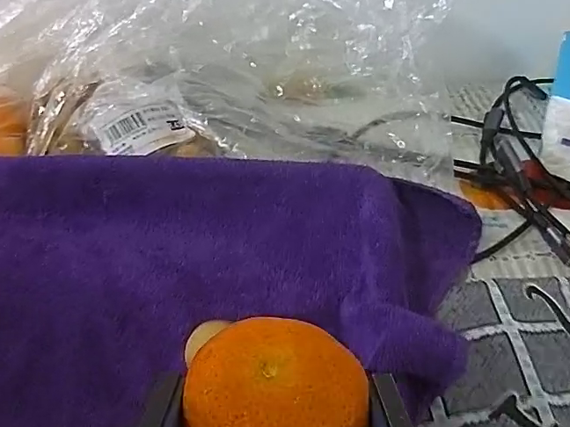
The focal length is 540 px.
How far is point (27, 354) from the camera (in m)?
0.221
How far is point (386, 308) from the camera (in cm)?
19.0
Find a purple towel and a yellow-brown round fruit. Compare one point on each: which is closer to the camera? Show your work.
Purple towel: pixel (62, 280), depth ≈ 25.3 cm
Yellow-brown round fruit: pixel (272, 395), depth ≈ 10.0 cm
Depths: 10.0 < 25.3
Closer to the camera: yellow-brown round fruit
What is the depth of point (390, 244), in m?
0.225
